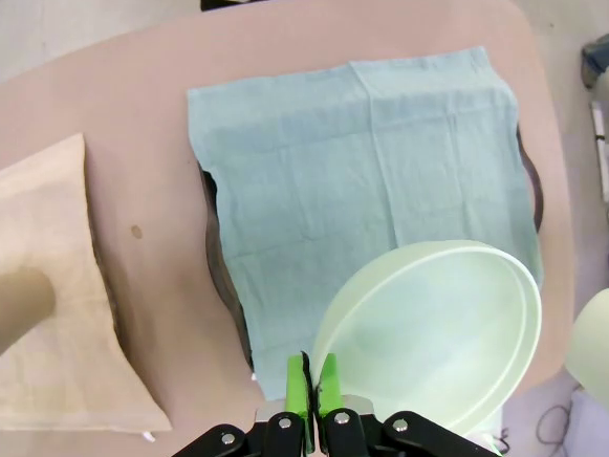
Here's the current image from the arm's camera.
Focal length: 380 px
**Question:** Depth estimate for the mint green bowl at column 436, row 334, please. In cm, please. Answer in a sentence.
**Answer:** The mint green bowl at column 436, row 334 has a depth from the camera of 18.5 cm.

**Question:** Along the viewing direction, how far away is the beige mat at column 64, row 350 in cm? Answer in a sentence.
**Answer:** The camera depth at the beige mat at column 64, row 350 is 35.9 cm.

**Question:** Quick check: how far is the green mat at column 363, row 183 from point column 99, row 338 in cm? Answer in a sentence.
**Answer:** Going straight from the green mat at column 363, row 183 to point column 99, row 338 covers 34.9 cm.

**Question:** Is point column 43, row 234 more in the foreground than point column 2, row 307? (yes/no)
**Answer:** no

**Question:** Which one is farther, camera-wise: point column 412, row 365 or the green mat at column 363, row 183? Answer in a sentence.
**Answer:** Of the two, point column 412, row 365 and the green mat at column 363, row 183, the farther is the green mat at column 363, row 183.

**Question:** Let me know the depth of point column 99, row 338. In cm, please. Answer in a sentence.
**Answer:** From the lens, point column 99, row 338 is about 37.7 cm away.

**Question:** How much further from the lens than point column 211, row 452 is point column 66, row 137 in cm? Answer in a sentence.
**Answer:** Relative to the camera, point column 66, row 137 is deeper than point column 211, row 452 by 27.1 cm.

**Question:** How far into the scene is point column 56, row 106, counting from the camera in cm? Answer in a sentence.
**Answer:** Seen from the camera, point column 56, row 106 lies at a depth of 34.9 cm.

